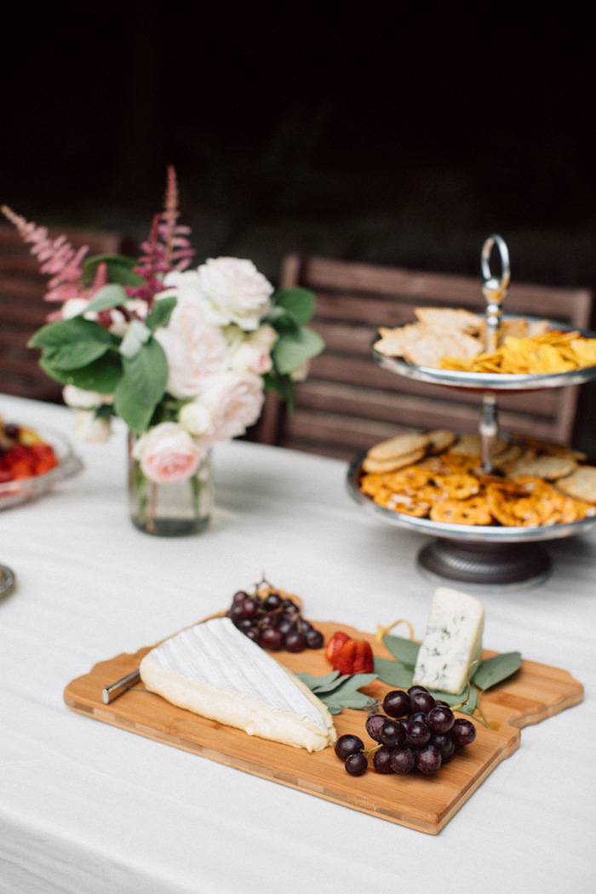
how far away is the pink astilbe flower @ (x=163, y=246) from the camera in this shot Maybe 1.34 m.
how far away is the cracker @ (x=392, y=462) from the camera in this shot Maybe 1.36 m.
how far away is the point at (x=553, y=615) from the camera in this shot Maybe 1.28 m.
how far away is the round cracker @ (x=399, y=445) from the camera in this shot Maybe 1.39 m.
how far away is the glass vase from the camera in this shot Maybe 1.41 m.
